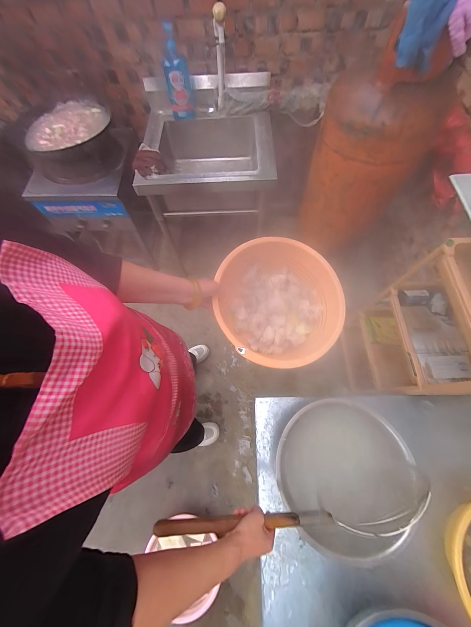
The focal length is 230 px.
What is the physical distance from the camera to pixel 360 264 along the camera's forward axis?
166.3 cm

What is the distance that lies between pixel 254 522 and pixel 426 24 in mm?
1203

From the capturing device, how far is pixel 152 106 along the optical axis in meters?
1.18

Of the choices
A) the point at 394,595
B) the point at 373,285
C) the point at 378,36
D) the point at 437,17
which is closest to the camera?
the point at 437,17

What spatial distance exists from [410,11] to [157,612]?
1.30m

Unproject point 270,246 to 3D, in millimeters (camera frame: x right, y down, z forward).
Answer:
(99, -190, 642)

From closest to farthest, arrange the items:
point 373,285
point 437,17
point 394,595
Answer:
point 437,17 < point 394,595 < point 373,285

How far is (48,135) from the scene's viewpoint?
107.1 centimetres

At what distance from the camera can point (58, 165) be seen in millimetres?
1058

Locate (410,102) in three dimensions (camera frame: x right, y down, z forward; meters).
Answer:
(0.510, -0.615, 0.657)

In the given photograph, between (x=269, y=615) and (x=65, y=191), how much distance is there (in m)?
1.78

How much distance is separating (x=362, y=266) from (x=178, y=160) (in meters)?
1.42

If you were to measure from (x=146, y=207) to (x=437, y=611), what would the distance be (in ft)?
7.25

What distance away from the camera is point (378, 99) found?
2.304 feet

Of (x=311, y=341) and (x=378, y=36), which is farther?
(x=378, y=36)

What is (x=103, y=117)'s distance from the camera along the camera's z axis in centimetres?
111.4

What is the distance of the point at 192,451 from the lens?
48.70 inches

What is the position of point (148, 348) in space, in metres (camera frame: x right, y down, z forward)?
(-0.142, 0.057, 0.369)

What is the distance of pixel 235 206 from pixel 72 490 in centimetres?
120.8

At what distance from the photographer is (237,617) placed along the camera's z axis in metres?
1.00

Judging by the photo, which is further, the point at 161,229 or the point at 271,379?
the point at 161,229

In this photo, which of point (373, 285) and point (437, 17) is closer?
point (437, 17)

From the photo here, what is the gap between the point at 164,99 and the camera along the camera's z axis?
1.11 metres
